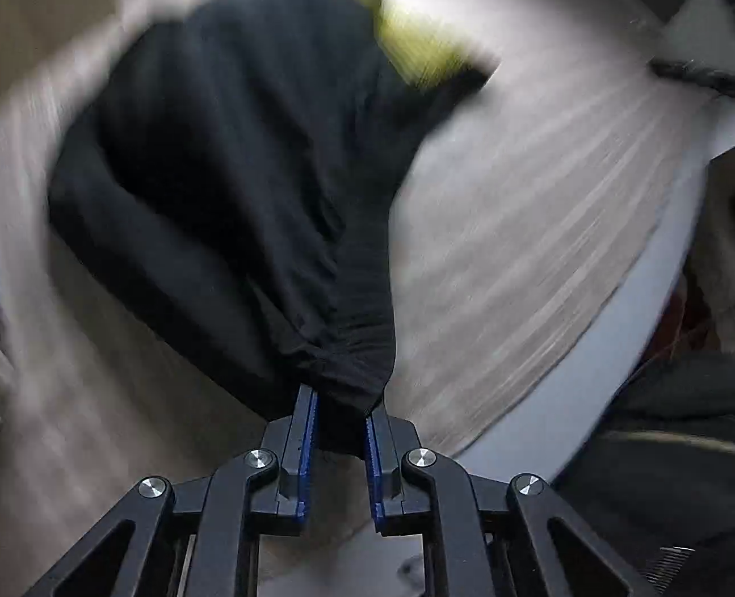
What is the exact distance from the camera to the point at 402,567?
184mm

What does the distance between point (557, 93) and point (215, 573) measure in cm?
56.9

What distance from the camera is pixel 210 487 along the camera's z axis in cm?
6.5

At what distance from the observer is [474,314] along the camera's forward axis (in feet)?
0.809

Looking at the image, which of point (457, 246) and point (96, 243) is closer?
point (96, 243)

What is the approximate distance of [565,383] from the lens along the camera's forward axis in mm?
245

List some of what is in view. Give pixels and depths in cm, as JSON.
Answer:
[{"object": "checked tablecloth", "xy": [516, 210], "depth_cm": 28.7}]

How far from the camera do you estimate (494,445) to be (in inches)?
8.65

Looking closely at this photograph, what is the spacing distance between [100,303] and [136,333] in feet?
0.134

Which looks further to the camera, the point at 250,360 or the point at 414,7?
the point at 414,7

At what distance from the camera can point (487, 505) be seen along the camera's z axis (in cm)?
6.8

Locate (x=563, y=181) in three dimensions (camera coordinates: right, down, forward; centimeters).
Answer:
(21.1, -12.3, 31.8)

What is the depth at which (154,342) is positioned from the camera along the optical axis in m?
0.200

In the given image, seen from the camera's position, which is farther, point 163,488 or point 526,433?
point 526,433

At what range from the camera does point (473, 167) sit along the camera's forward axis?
0.294 meters

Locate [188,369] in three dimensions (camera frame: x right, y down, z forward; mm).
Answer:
(-113, 45, 199)

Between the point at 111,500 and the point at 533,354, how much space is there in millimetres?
322

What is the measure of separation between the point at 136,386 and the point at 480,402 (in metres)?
0.232
